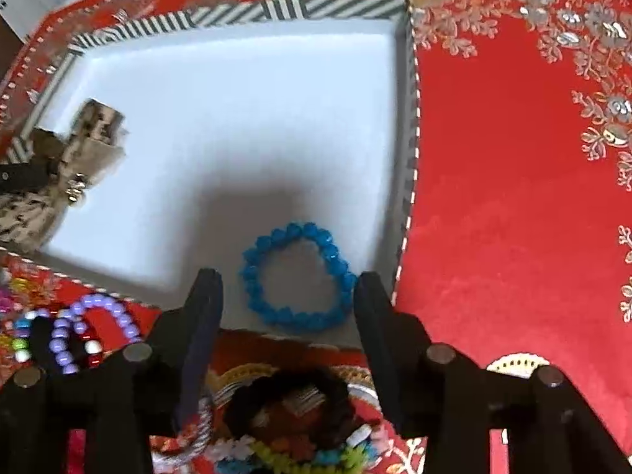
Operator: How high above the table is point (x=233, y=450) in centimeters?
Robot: 1.7cm
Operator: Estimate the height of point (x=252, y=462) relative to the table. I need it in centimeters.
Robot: 1.5cm
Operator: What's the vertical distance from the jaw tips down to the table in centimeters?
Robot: 7.4cm
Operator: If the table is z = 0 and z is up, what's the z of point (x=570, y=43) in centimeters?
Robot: 0.0cm
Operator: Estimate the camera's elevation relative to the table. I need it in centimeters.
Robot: 20.1cm
